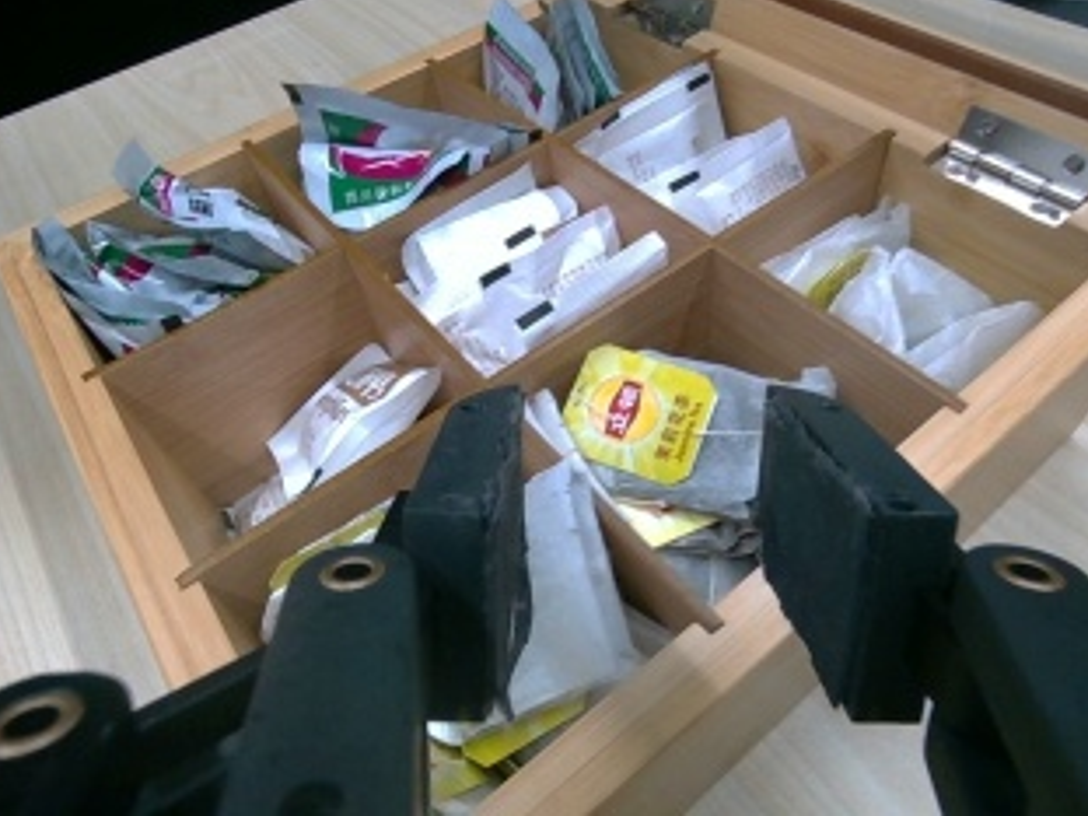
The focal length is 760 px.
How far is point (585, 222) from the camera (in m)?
0.214
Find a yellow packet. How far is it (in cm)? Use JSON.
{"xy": [634, 415], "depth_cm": 17.5}
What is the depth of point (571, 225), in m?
0.213
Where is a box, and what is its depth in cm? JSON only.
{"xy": [173, 411], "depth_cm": 20.0}
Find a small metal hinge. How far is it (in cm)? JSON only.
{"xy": [1005, 159], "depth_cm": 20.3}
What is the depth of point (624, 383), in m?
0.177
